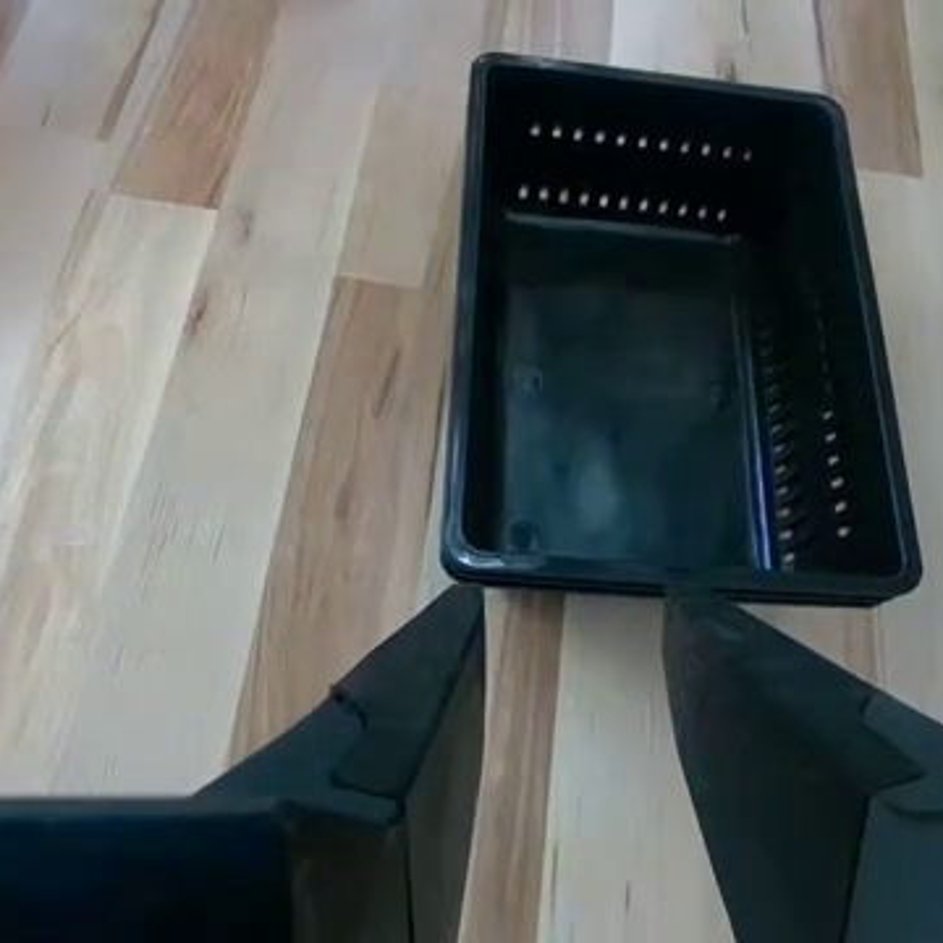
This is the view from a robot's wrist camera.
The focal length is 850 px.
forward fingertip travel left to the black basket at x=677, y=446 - 168 millimeters
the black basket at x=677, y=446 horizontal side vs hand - Right
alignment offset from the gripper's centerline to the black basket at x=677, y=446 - Right 45 millimeters; down 29 millimeters
